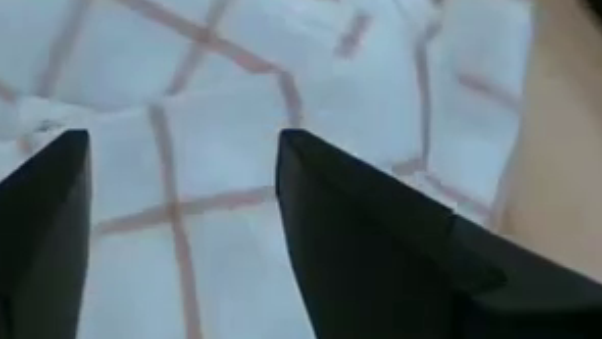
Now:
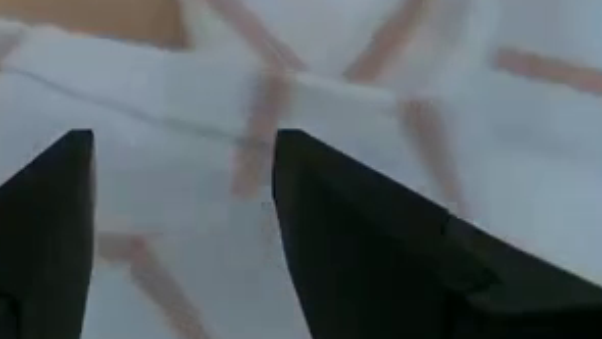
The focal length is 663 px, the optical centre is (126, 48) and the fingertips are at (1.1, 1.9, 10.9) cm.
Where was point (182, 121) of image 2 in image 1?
[318, 22]
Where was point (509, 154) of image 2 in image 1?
[454, 122]
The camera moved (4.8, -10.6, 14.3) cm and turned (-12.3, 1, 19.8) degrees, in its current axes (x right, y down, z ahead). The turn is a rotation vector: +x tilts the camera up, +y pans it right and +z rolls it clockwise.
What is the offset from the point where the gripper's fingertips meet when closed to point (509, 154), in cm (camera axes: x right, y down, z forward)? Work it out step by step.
Match in image 1: (454, 122)
Lens distortion: small
With the camera's turn undone = (454, 122) rotated by (12.3, -1, -19.8) degrees = (427, -133)
Shift in y = -133 − 154 = -287 px
Pixels from centre = -133 − 48 = -181 px
Depth = (focal length × move down − pixels from centre × move ahead) / shift = (663 × (-10.6) − (-181) × 14.3) / (-287) = (-7027.8 − (-2588.3)) / (-287) = -4439.5 / (-287) = 15.5 cm
Right of the camera = (x − centre x) × depth / focal length = (509 − 126) × 15.5 / 663 = 9.0 cm
Down from the camera = (y − centre y) × depth / focal length = (154 − 48) × 15.5 / 663 = 2.5 cm
Offset = (right, down, depth) − fingertips = (9.0, 2.5, 15.5) − (1.1, 1.9, 10.9) = (7.9, 0.6, 4.6) cm
Between the fingers? no
